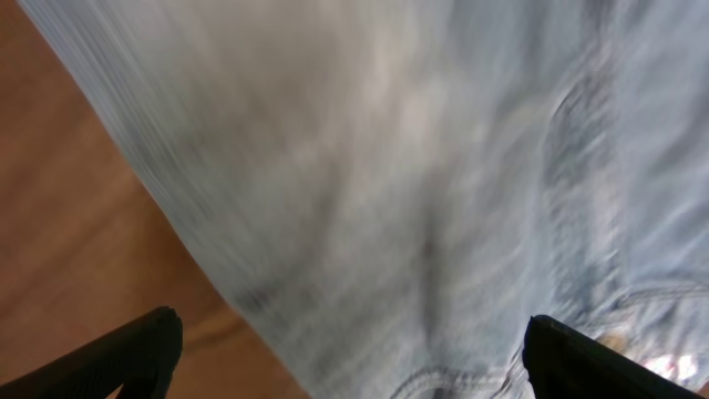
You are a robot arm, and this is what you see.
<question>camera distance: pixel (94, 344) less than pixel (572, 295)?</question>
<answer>yes</answer>
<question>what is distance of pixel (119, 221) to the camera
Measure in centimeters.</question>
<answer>17.5</answer>
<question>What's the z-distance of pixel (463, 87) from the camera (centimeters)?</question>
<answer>18.3</answer>
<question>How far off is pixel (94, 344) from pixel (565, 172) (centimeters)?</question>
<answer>22.0</answer>
